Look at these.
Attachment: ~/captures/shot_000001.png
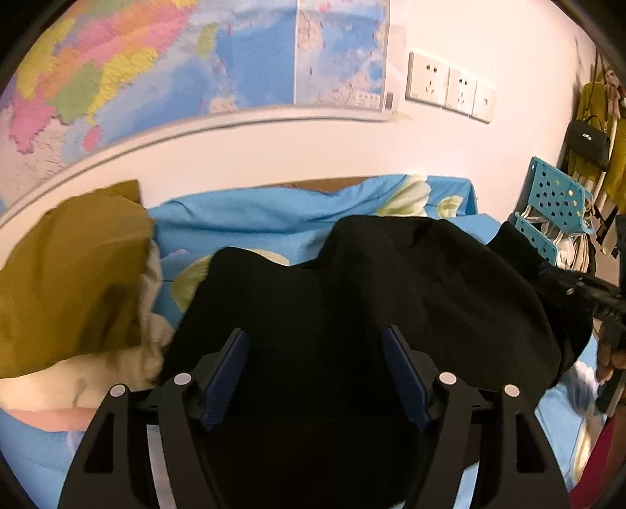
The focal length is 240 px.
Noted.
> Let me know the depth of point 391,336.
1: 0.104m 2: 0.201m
1
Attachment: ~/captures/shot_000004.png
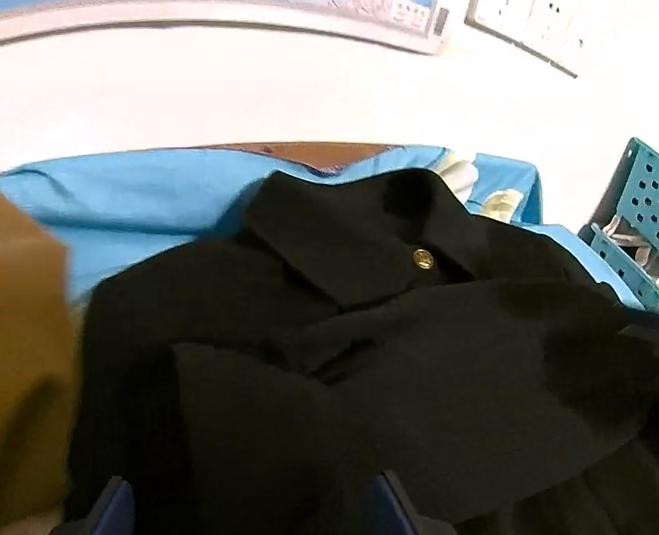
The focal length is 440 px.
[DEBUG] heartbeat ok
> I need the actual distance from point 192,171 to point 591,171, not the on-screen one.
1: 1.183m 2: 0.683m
2
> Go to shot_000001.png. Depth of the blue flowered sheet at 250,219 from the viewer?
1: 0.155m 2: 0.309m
2
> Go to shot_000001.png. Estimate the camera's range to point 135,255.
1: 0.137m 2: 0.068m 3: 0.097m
1
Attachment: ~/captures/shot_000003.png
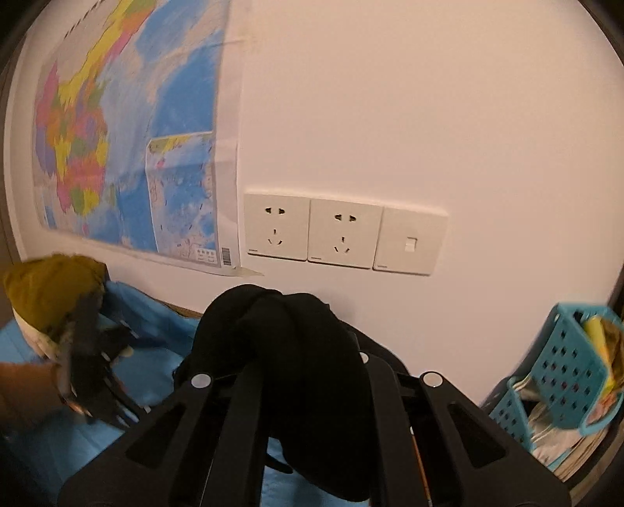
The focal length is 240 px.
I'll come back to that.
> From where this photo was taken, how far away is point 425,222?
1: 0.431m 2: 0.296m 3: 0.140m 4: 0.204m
2
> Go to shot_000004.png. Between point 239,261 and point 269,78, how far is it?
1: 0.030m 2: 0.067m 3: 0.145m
3
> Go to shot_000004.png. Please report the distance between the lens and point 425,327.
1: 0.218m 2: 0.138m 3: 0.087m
1
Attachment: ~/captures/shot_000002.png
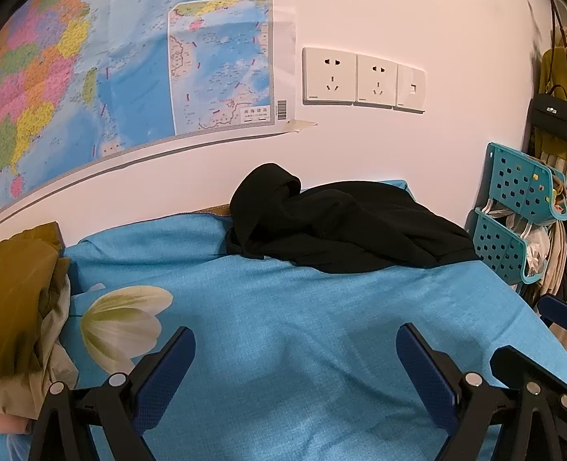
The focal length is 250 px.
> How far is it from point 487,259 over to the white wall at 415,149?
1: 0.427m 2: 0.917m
1
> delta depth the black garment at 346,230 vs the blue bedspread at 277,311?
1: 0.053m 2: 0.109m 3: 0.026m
1
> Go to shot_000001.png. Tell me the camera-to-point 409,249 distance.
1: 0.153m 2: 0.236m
2
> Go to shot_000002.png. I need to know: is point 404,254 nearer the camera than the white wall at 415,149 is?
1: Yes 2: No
1
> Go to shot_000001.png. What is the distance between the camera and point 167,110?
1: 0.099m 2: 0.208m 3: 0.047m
2
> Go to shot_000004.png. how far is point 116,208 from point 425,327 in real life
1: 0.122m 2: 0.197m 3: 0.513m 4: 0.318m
2
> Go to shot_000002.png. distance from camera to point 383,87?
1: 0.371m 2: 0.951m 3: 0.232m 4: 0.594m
1
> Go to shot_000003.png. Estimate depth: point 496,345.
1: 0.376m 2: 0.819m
1
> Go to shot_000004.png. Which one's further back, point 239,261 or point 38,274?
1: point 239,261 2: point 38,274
1
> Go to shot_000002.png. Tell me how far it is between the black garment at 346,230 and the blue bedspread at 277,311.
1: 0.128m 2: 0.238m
1
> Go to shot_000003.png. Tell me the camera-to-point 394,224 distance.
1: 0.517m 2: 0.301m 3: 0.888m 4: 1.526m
2
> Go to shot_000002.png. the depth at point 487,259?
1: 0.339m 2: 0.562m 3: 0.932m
2
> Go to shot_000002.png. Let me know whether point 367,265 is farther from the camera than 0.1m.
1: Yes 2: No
1
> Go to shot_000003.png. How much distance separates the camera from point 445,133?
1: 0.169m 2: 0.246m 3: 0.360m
2
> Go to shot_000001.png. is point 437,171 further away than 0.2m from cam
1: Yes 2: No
1
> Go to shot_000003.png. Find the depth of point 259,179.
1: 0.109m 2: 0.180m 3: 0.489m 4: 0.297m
4
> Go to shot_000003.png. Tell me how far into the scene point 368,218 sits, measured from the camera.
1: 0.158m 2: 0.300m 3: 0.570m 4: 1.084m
2
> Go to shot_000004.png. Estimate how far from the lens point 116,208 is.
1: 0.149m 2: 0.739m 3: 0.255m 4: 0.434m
3
